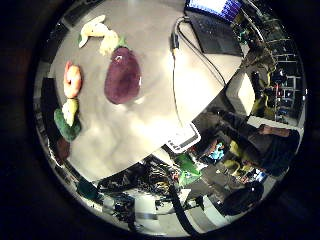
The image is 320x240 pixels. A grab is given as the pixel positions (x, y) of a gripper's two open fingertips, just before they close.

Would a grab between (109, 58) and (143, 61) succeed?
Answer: Yes

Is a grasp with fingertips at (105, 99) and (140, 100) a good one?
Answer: No

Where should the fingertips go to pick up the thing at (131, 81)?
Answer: [[108, 65], [143, 66]]

